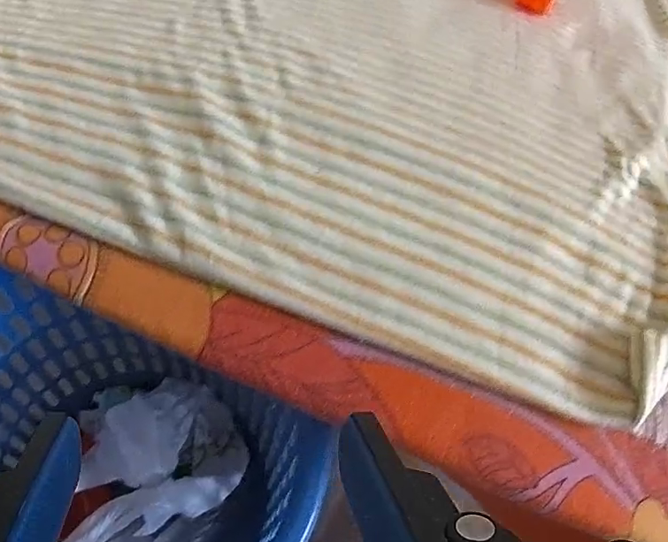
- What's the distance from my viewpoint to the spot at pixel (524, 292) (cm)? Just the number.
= 22.1
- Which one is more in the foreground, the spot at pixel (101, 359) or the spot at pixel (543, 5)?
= spot at pixel (543, 5)
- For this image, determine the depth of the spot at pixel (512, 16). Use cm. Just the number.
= 31.4
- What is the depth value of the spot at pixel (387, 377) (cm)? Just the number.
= 20.0
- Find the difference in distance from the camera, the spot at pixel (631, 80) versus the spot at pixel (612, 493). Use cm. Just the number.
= 11.1
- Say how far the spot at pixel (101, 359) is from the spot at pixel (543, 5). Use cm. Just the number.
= 41.6
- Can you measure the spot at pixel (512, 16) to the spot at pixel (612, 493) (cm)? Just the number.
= 27.8
